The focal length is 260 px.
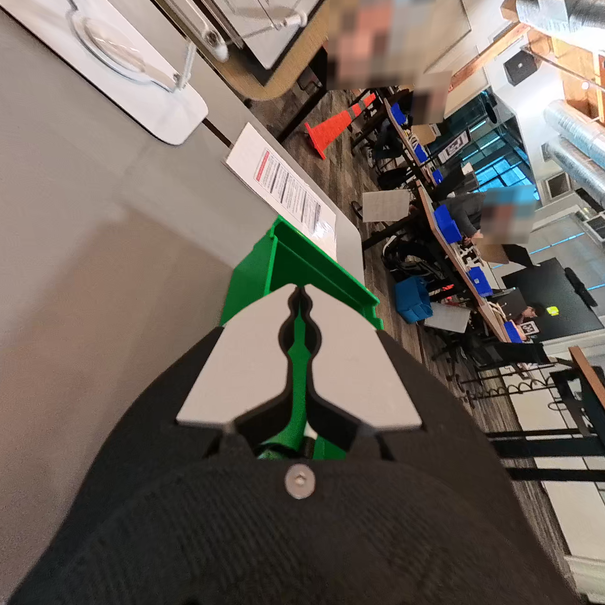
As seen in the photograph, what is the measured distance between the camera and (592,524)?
3979 mm

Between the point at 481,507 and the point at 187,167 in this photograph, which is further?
the point at 187,167

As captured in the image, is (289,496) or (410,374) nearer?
(289,496)

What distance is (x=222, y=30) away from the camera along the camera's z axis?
0.814ft

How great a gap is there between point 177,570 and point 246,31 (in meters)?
0.370

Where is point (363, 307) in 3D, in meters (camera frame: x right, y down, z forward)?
(0.097, 0.008, 0.409)

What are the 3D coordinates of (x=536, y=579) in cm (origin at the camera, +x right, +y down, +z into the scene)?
(3.8, 4.5, 4.2)

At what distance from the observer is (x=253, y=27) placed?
0.250 meters

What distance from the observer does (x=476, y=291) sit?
8.370 ft

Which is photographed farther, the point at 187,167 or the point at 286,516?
the point at 187,167

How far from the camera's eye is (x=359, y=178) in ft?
12.184

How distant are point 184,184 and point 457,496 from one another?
1.282 ft

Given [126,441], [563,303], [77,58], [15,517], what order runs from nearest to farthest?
[126,441] < [15,517] < [77,58] < [563,303]

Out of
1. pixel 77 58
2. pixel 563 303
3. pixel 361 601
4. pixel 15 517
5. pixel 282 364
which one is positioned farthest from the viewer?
pixel 563 303

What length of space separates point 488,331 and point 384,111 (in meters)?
3.310

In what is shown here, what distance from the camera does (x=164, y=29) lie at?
432 millimetres

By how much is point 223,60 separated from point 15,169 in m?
0.213

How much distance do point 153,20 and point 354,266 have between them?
1.870 feet

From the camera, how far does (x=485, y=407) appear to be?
3.818 meters

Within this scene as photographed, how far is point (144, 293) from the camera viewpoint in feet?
0.821

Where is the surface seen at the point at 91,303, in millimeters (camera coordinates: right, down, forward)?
(-175, 1, 215)

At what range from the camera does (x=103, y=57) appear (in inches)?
12.12

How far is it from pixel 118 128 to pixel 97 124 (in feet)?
0.071
